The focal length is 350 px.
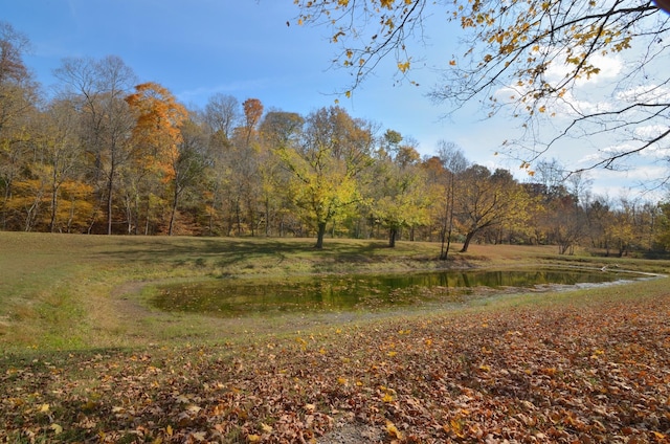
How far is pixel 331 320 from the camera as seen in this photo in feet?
42.7

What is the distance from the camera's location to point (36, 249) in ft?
76.0

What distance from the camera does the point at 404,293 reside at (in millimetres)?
19656

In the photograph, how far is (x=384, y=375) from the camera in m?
5.51

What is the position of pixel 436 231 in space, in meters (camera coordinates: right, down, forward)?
(16.10, 1.58, 56.34)

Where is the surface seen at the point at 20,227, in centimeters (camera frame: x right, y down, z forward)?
(-3055, 56, 3434)

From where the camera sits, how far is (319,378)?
5.39m

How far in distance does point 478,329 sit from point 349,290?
39.1ft

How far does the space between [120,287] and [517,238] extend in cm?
6412

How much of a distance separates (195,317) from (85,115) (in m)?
31.1

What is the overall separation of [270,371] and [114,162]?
1331 inches

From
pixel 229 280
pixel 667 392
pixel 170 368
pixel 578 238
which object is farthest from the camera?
pixel 578 238

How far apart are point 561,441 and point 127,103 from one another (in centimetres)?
4290

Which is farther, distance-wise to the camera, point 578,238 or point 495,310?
point 578,238

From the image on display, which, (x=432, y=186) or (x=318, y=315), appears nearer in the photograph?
(x=318, y=315)

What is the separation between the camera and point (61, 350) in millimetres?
7852

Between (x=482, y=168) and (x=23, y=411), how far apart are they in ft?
232

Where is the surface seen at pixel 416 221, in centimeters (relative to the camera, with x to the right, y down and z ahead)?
(877, -6, 3822)

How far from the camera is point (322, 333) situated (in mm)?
9453

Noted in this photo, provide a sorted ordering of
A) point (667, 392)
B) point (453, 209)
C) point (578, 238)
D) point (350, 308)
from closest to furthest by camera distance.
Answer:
point (667, 392) < point (350, 308) < point (453, 209) < point (578, 238)

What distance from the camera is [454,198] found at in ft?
131

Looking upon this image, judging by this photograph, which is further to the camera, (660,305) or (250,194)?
(250,194)

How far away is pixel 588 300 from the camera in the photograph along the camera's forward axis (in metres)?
14.6
